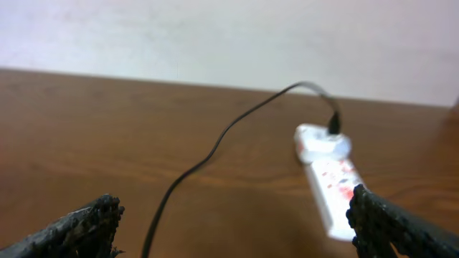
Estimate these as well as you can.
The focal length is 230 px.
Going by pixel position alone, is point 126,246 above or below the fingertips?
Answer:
below
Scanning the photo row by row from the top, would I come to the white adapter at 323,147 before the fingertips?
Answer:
yes
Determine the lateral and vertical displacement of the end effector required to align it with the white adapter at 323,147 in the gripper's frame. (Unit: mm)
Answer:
132 mm to the right, then 89 mm down
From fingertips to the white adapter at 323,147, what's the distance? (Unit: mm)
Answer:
around 266 mm
